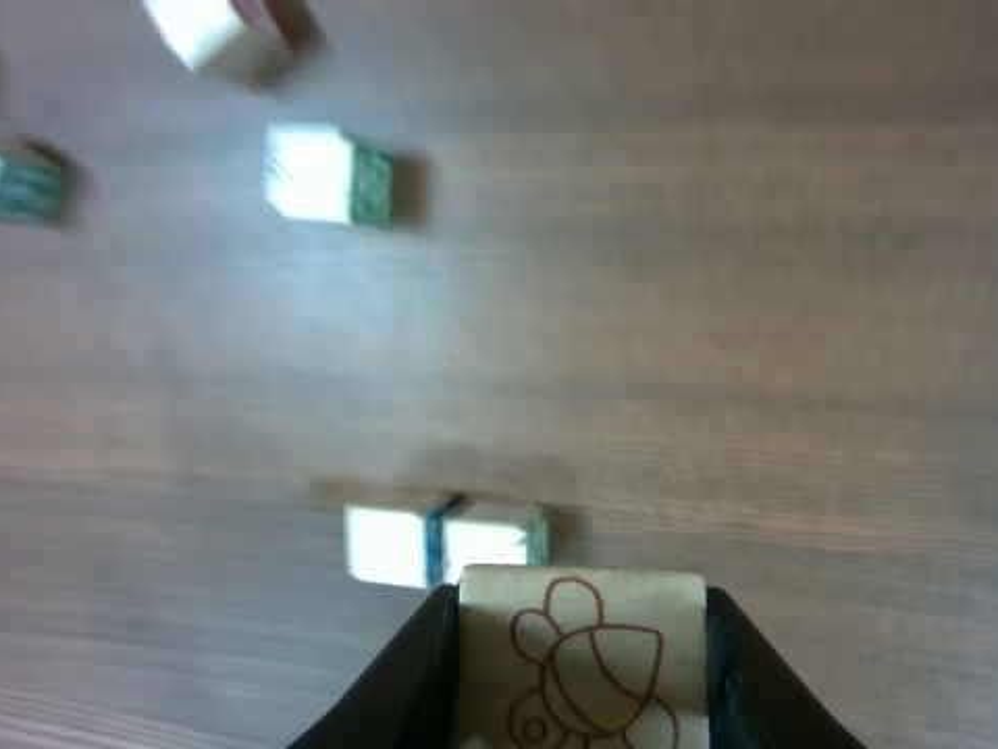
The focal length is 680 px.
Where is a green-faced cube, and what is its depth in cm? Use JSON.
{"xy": [331, 173], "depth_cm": 24.2}
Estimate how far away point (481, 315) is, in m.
0.268
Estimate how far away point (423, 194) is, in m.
0.267
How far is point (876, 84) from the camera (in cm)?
22.7
